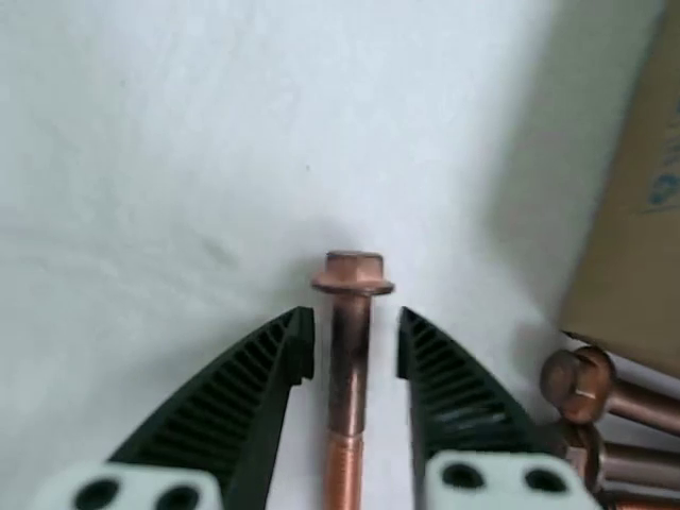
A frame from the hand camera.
Q1. How far into the scene is the bolt seen at [351, 278], counting from the camera?
A1. 0.111 metres.

Q2. How far into the scene is point [142, 177], counting from the camera?
A2. 0.129 metres.

Q3. How far into the scene is point [334, 486], counting from the camera?
A3. 0.122 metres.

Q4. How far into the scene is point [300, 180], counting from the camera?
A4. 0.132 metres.

Q5. How far into the scene is point [312, 383], counting from the camera?
A5. 0.130 metres.

